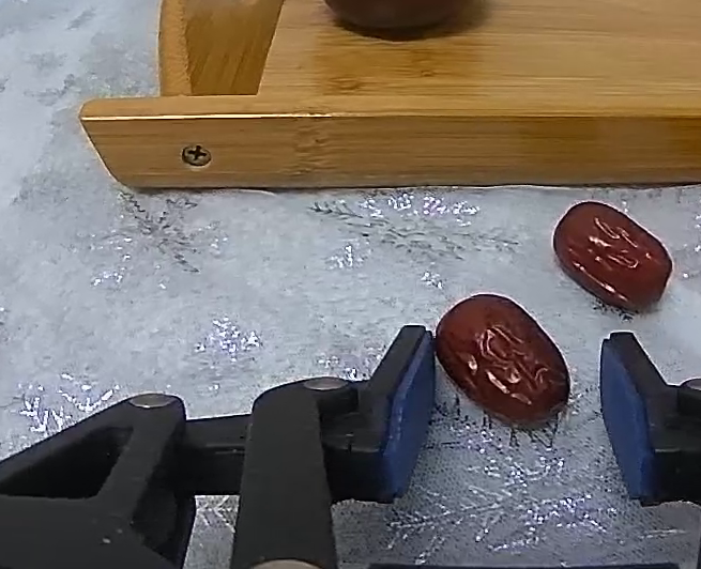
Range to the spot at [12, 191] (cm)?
22.8 cm.
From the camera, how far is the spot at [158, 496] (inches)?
3.5 in.
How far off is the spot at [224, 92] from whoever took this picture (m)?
0.230 m.
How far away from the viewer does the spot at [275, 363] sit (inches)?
7.0 in.
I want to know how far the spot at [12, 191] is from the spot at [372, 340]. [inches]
4.9 in.
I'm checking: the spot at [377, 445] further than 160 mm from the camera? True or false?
False.
